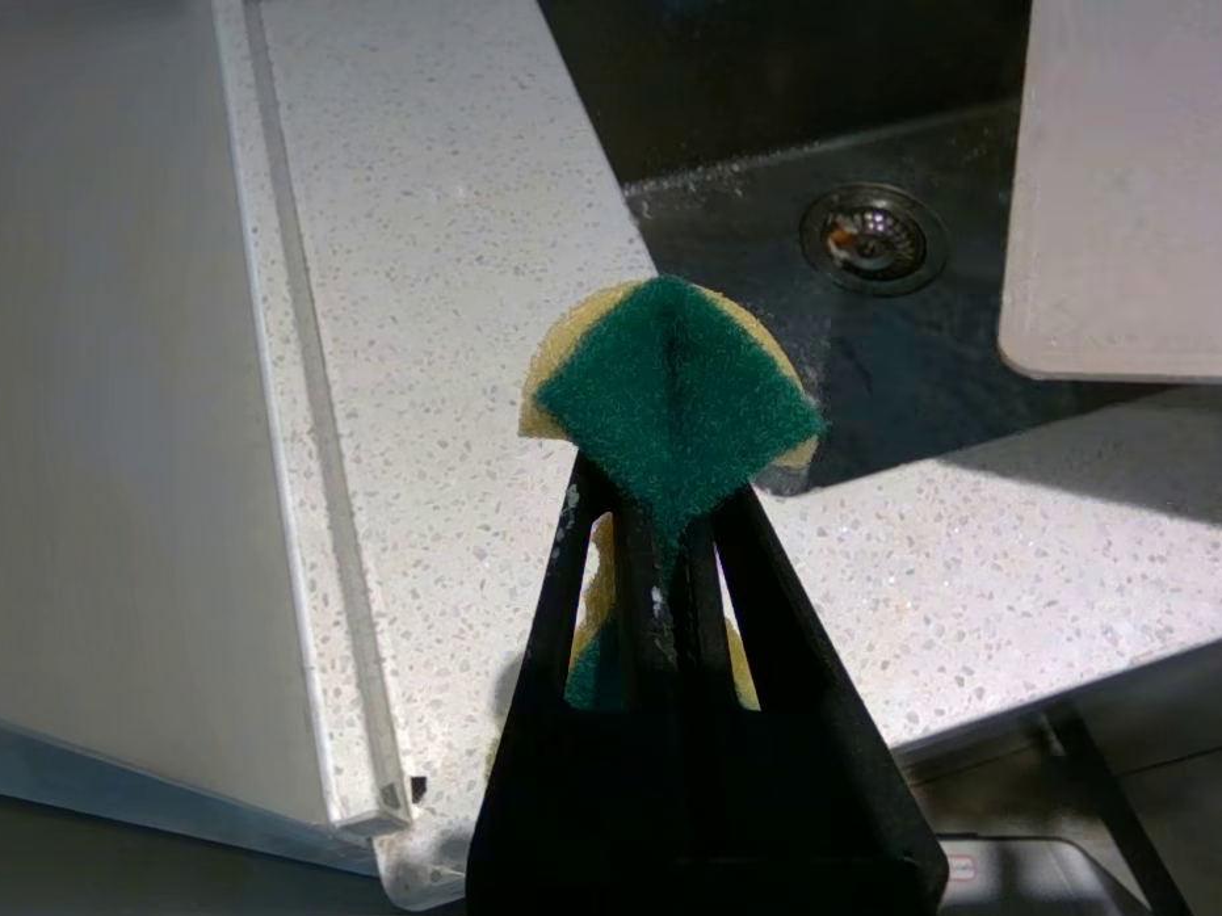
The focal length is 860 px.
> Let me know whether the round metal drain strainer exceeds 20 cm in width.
no
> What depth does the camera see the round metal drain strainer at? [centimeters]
69.8 cm
